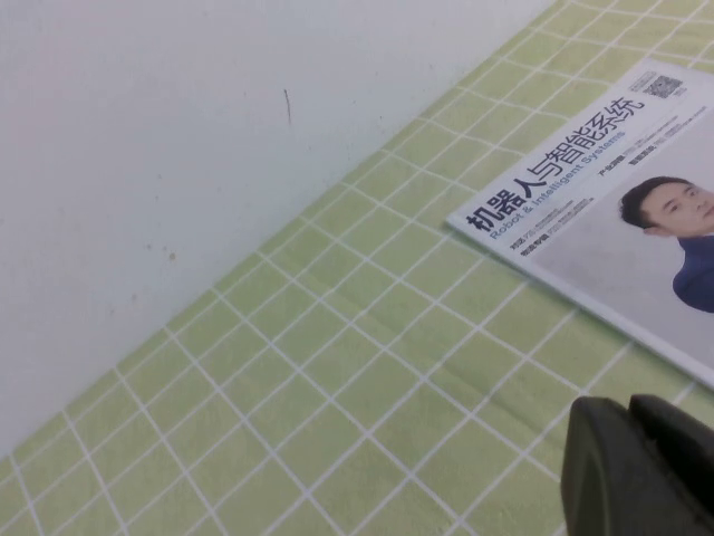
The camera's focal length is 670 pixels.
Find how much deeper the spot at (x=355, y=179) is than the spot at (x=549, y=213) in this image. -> around 12.9 cm
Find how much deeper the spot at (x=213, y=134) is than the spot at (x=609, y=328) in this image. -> around 12.9 cm
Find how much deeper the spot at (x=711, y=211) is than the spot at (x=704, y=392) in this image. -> around 7.7 cm
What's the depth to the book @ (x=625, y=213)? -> around 45.5 cm
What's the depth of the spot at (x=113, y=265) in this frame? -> around 52.3 cm
